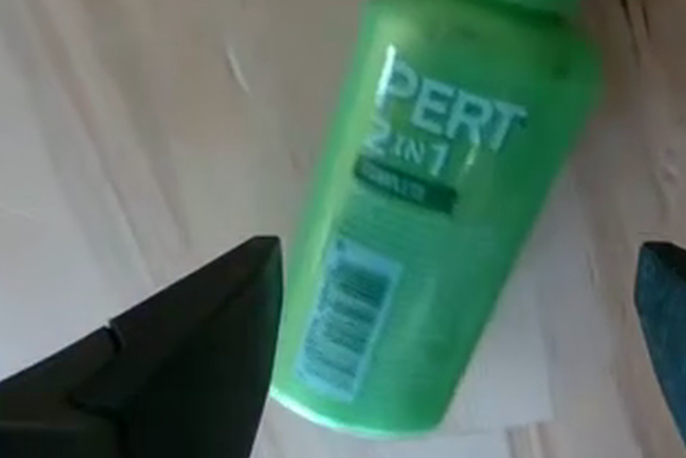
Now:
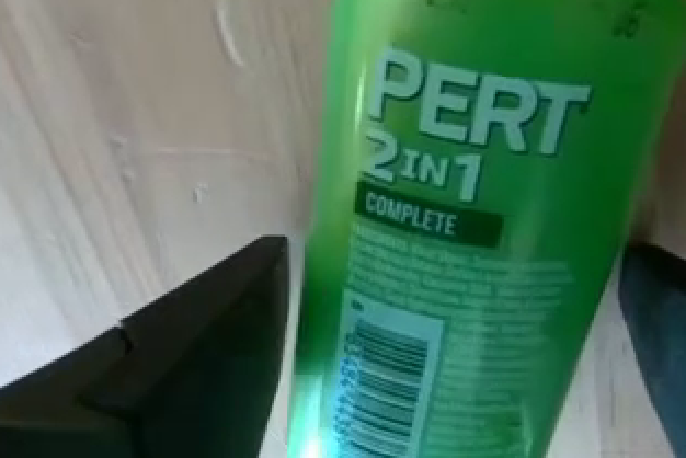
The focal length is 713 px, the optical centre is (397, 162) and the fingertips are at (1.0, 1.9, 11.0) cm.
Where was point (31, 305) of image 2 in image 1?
[82, 280]
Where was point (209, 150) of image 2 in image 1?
[224, 151]
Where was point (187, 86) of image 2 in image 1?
[206, 105]
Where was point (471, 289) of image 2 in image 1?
[427, 241]
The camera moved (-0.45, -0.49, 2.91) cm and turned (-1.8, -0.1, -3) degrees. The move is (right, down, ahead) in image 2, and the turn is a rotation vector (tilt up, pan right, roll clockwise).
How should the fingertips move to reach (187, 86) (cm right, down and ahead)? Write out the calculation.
Match in image 1: (206, 105)
Lens distortion: small
With the camera's turn undone = (206, 105) rotated by (1.8, 0.1, 3) degrees = (211, 73)
Disparity in x = 211 - 187 = 24 px
Pixels from centre = 211 - 397 = -186 px
Depth = (focal length · move right - pixels from centre · move ahead) / disparity = (713 · (-0.45) - (-186) · 2.91) / 24 = (-320.85 - (-541.26)) / 24 = 220.41 / 24 = 9.2 cm
Right of the camera = (x - centre x) · depth / focal length = (187 - 397) · 9.2 / 713 = -2.7 cm
Down from the camera = (y - centre y) · depth / focal length = (86 - 162) · 9.2 / 713 = -1.0 cm
Offset = (right, down, depth) - fingertips = (-2.7, -1.0, 9.2) - (1.0, 1.9, 11.0) = (-3.7, -2.9, -1.8) cm
Would the fingertips close on that exact spot? no
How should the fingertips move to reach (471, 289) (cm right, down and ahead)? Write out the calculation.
Match in image 1: (427, 241)
Lens distortion: small
With the camera's turn undone = (427, 241) rotated by (1.8, 0.1, 3) degrees = (425, 220)
Disparity in y = 220 - 289 = -69 px
Pixels from centre = 220 - 162 = 58 px
Depth = (focal length · move down - pixels from centre · move ahead) / disparity = (713 · (-0.49) - 58 · 2.91) / (-69) = (-349.37 - 168.78) / (-69) = -518.15 / (-69) = 7.5 cm
Right of the camera = (x - centre x) · depth / focal length = (471 - 397) · 7.5 / 713 = 0.8 cm
Down from the camera = (y - centre y) · depth / focal length = (289 - 162) · 7.5 / 713 = 1.3 cm
Offset = (right, down, depth) - fingertips = (0.8, 1.3, 7.5) - (1.0, 1.9, 11.0) = (-0.2, -0.6, -3.5) cm
Would the fingertips close on that exact spot? maybe
